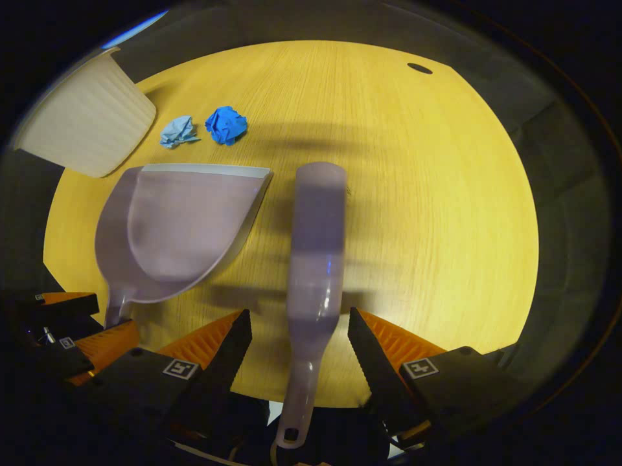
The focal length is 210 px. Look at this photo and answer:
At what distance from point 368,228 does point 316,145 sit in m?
0.104

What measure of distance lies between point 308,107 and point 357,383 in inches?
12.99

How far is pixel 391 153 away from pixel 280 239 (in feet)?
0.473

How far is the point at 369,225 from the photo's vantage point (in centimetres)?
17.5

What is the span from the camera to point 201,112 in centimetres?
22.5

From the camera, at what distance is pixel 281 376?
0.494 feet

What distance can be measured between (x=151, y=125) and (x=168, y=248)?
0.836ft

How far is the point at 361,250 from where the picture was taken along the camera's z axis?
6.74 inches

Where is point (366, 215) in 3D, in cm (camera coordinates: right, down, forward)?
(4.7, -1.8, 17.8)

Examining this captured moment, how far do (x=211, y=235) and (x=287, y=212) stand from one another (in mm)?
74

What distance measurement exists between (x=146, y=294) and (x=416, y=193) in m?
0.273

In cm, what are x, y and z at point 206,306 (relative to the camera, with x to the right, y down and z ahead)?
(-9.7, 7.6, 17.0)

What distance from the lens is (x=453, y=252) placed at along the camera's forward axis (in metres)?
0.166

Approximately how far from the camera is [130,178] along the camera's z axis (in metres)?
0.185

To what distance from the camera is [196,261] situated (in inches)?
6.95

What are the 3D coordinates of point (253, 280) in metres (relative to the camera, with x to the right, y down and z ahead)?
(-0.049, 0.045, 0.172)

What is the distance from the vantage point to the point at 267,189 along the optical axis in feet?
0.620

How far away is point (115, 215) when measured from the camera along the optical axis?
16.8 cm
